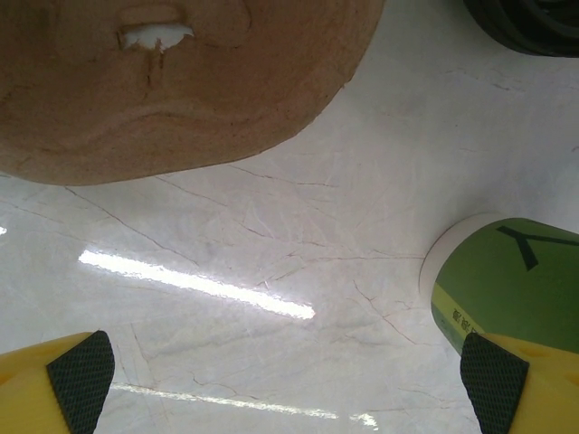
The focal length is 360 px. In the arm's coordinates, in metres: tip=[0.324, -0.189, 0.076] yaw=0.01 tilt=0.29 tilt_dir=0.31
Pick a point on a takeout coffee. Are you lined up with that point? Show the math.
Takeout coffee: pixel (507, 280)
Going straight down, the gripper lands at: (246, 254)
Gap right in the picture ≈ 0.084 m
Gap up in the picture ≈ 0.000 m
Picture right, in the arm's axes = (cos(yaw), sin(yaw)) = (cos(0.01), sin(0.01)) = (1.000, 0.010)
Picture up, in the arm's axes = (-sin(yaw), cos(yaw)) = (-0.010, 1.000)
Move = gap right * picture right + gap up * picture up = 0.084 * (1.000, 0.010) + 0.000 * (-0.010, 1.000) = (0.084, 0.001) m
Target = tip + move = (0.324, -0.189) + (0.084, 0.001) = (0.408, -0.188) m
Length of the move = sqrt(0.084^2 + 0.001^2) = 0.084 m
Lined up (within 0.02 m)? 0.084 >= 0.02, so no
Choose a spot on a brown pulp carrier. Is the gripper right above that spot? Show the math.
Brown pulp carrier: pixel (181, 81)
Going straight down, the gripper lands at: (246, 254)
Gap right in the picture ≈ -0.019 m
Gap up in the picture ≈ 0.067 m
Picture right, in the arm's axes = (cos(yaw), sin(yaw)) = (cos(0.01), sin(0.01)) = (1.000, 0.010)
Picture up, in the arm's axes = (-sin(yaw), cos(yaw)) = (-0.010, 1.000)
Move = gap right * picture right + gap up * picture up = -0.019 * (1.000, 0.010) + 0.067 * (-0.010, 1.000) = (-0.020, 0.067) m
Target = tip + move = (0.324, -0.189) + (-0.020, 0.067) = (0.304, -0.122) m
Length of the move = sqrt((-0.020)^2 + 0.067^2) = 0.070 m
Lined up (within 0.02 m)? 0.070 >= 0.02, so no
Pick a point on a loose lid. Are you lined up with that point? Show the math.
Loose lid: pixel (534, 23)
Going straight down, the gripper lands at: (246, 254)
Gap right in the picture ≈ 0.084 m
Gap up in the picture ≈ 0.082 m
Picture right, in the arm's axes = (cos(yaw), sin(yaw)) = (cos(0.01), sin(0.01)) = (1.000, 0.010)
Picture up, in the arm's axes = (-sin(yaw), cos(yaw)) = (-0.010, 1.000)
Move = gap right * picture right + gap up * picture up = 0.084 * (1.000, 0.010) + 0.082 * (-0.010, 1.000) = (0.083, 0.083) m
Target = tip + move = (0.324, -0.189) + (0.083, 0.083) = (0.407, -0.106) m
Length of the move = sqrt(0.083^2 + 0.083^2) = 0.117 m
Lined up (within 0.02 m)? 0.117 >= 0.02, so no
